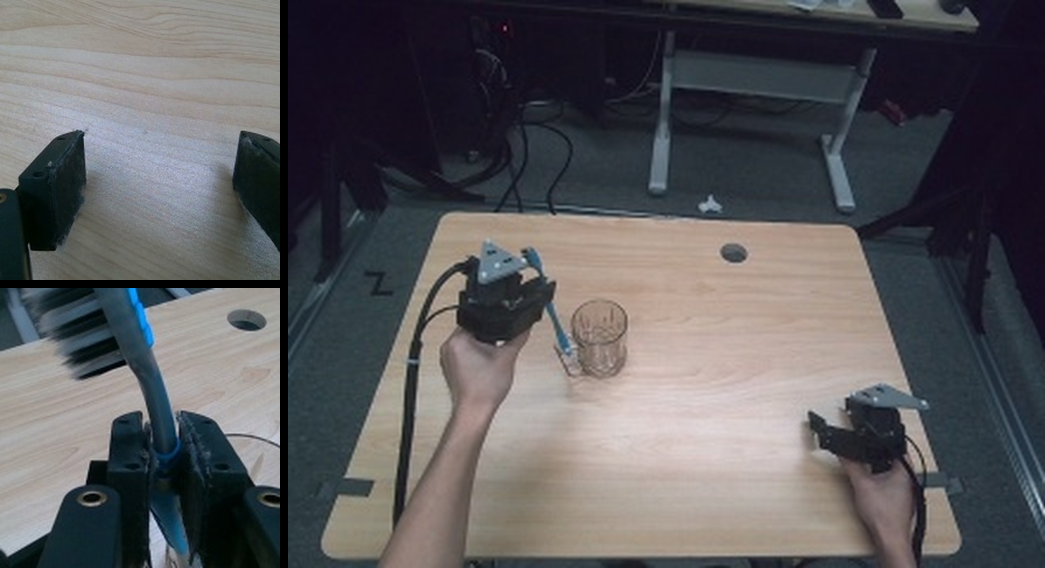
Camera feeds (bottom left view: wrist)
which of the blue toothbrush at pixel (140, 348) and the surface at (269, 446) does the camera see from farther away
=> The surface at (269, 446).
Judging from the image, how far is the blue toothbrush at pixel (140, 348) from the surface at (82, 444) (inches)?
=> 10.2 in.
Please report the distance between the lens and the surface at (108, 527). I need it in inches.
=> 2.5 in.
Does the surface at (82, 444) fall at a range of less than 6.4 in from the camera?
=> No.
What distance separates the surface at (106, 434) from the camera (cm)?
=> 33.9 cm.
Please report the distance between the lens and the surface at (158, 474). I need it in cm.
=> 9.8 cm.
